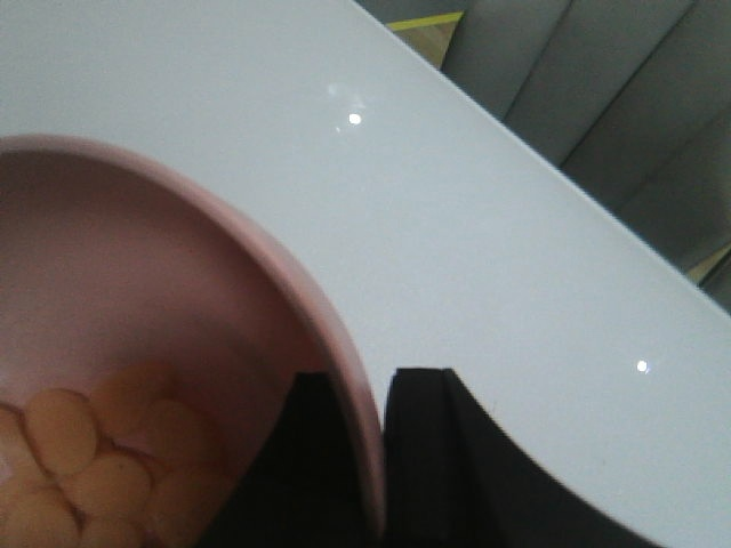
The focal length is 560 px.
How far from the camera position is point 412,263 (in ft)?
1.553

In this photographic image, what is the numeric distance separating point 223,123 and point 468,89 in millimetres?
484

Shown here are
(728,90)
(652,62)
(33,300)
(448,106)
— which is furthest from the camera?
(652,62)

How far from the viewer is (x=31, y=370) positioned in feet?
0.490

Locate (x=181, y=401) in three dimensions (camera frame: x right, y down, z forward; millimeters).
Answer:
(-49, 38, 154)

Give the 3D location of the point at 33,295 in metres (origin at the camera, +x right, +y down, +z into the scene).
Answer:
(-0.083, 0.009, 0.144)

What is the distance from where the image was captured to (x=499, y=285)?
19.20 inches

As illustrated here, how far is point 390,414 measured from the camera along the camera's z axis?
0.326ft

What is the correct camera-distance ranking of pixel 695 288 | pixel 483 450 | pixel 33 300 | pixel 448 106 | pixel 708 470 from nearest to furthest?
pixel 483 450, pixel 33 300, pixel 708 470, pixel 695 288, pixel 448 106

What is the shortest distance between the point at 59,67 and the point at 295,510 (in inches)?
20.97

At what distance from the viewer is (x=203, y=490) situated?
148mm

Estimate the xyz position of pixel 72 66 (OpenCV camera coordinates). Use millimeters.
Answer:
(-256, -172, 502)

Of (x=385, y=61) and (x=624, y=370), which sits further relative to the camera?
(x=385, y=61)

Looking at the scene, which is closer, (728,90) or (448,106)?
(448,106)

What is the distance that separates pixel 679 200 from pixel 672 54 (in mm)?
209

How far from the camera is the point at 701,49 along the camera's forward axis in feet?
2.477

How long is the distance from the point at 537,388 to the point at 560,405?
2.0 cm

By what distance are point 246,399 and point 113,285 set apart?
0.045 m

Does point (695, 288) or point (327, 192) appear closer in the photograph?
point (327, 192)

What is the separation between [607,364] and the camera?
46.5 cm

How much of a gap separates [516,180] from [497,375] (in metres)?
0.256

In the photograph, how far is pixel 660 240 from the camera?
75.9cm

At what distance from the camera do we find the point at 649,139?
0.801 m
